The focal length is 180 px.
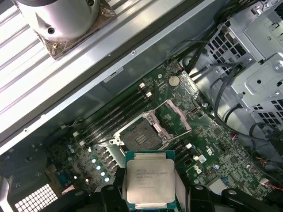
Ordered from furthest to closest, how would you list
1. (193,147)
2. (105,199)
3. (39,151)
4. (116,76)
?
(193,147) → (39,151) → (116,76) → (105,199)

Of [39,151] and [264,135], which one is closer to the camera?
[39,151]

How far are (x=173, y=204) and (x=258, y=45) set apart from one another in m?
0.244

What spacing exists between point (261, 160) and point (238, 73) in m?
0.172

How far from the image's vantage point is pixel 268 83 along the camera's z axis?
24.5 cm

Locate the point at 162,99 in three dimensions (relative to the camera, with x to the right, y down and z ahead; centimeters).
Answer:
(4.2, -1.6, 32.9)

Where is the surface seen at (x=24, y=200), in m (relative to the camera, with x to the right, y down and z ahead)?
(-0.152, 0.122, 0.229)

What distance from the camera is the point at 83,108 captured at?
0.275 metres

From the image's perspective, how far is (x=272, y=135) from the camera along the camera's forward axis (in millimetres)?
269

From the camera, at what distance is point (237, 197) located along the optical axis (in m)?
0.101

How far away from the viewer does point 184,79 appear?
330 millimetres

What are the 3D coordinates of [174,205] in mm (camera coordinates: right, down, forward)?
(30, 86, 154)

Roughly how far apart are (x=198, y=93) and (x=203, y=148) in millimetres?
102

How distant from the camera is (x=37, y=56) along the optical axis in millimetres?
364

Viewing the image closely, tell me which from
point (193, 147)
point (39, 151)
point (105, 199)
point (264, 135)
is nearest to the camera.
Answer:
point (105, 199)

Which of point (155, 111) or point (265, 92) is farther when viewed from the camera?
point (155, 111)

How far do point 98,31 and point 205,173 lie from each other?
35.0 centimetres

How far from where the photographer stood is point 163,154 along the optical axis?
6.48 inches

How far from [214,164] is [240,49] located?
7.83 inches

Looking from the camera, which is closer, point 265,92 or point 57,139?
point 265,92

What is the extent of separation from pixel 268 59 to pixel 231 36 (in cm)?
6.2

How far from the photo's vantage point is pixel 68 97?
0.181 m

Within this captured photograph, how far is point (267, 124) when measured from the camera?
12.15 inches
